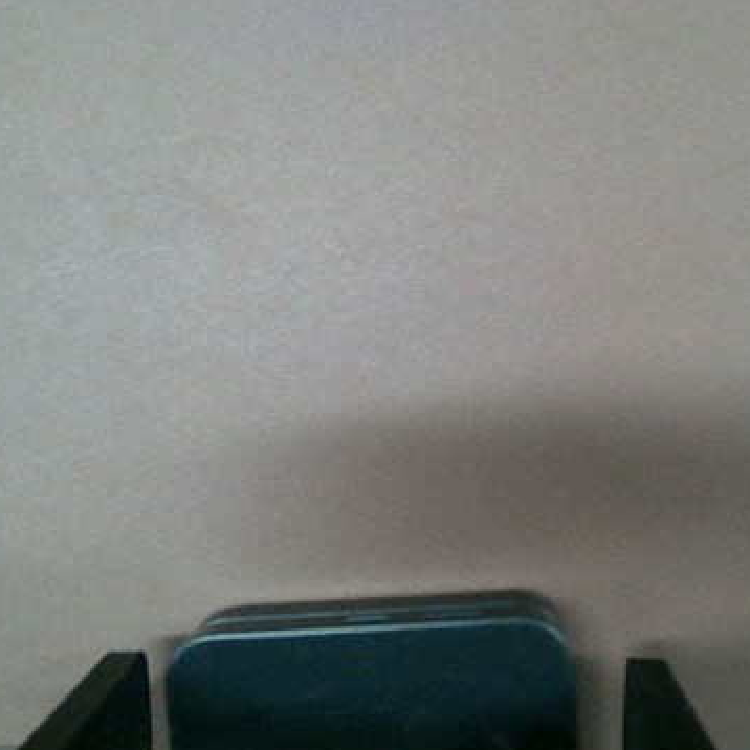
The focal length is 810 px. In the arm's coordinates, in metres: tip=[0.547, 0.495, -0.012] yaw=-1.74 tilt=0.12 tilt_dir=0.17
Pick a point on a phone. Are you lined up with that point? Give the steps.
Phone: pixel (384, 740)
Where the gripper would land: (393, 677)
Offset right in the picture ≈ 0.000 m
Offset up in the picture ≈ -0.005 m
Picture right, in the arm's axes = (cos(yaw), sin(yaw)) = (cos(-1.74), sin(-1.74)) = (-0.168, -0.986)
Picture up, in the arm's axes = (-sin(yaw), cos(yaw)) = (0.986, -0.168)
Move = offset right * picture right + offset up * picture up = 0.000 * (-0.168, -0.986) + (-0.005) * (0.986, -0.168) = (-0.005, 0.001) m
New position = tip + move = (0.547, 0.495) + (-0.005, 0.001) = (0.542, 0.496) m
Length of the move = sqrt((-0.005)^2 + 0.001^2) = 0.005 m
Lined up (within 0.02 m)? 0.005 < 0.02, so yes
